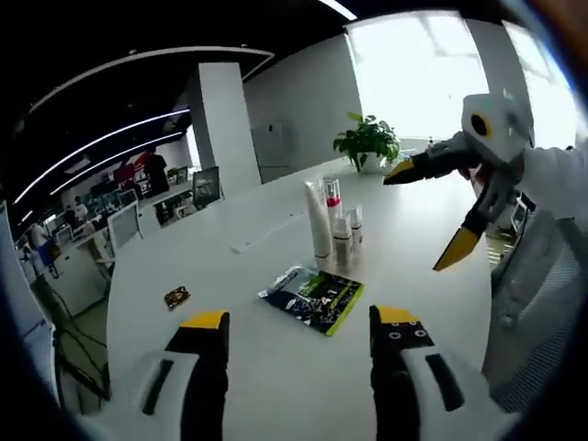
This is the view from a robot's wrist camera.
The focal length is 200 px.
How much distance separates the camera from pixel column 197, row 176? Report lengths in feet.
6.7
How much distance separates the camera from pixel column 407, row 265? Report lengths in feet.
1.1
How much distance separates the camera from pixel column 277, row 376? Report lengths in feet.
0.6
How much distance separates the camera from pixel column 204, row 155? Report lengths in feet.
8.9
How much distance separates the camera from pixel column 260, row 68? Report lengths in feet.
9.5
